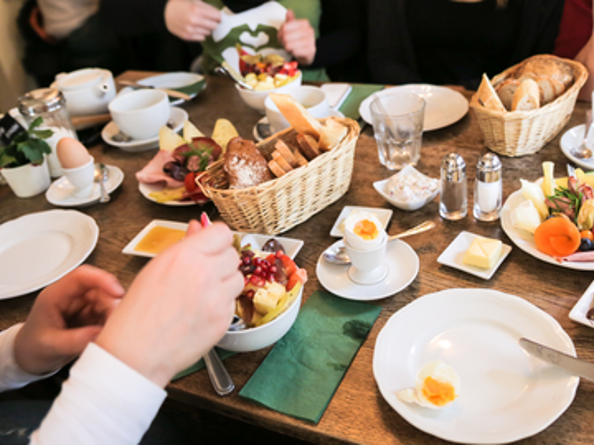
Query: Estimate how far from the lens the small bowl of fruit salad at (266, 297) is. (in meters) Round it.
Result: 0.59 m.
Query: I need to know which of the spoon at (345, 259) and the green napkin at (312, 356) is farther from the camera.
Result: The spoon.
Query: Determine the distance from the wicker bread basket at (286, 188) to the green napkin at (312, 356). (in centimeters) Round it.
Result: 24 cm.
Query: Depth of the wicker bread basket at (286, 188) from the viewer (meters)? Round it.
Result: 0.75 m.
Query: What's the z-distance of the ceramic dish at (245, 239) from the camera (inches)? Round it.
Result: 28 in.
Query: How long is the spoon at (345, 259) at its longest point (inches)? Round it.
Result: 6 in.
